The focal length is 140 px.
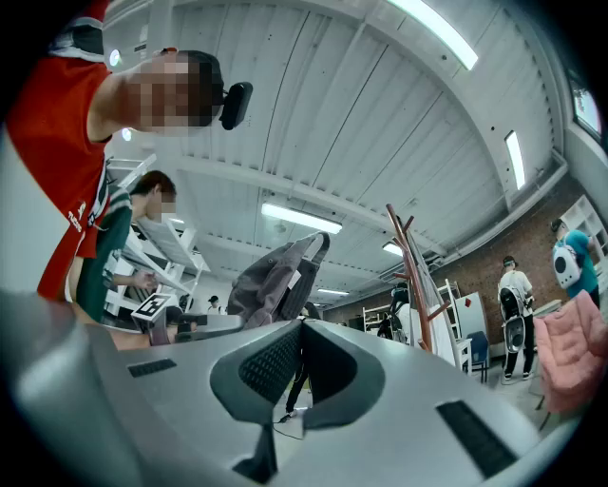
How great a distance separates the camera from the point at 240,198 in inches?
87.13

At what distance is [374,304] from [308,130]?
5.297 metres

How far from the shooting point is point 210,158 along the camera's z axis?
5.327 ft

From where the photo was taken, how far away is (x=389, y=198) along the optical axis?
6.464 feet

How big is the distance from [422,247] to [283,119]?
3697 millimetres

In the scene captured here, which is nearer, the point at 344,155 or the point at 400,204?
the point at 344,155

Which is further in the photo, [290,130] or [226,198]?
[226,198]

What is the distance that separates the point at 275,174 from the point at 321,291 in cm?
406.6

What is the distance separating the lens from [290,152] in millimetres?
1582

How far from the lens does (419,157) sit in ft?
4.501

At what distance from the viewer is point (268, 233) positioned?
2952 mm

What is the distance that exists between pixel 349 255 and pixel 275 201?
2.215m

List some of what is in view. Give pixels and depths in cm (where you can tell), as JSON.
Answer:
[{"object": "rack", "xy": [413, 266], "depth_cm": 49.2}, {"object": "cap", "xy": [271, 282]}]

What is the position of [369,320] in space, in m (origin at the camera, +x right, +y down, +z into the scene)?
(2.189, 2.531, 4.242)

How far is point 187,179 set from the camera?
1.875 meters

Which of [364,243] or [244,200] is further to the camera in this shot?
[364,243]

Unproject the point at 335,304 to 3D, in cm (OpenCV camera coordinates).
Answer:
(134.7, 253.0, 567.6)

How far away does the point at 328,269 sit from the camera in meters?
3.861
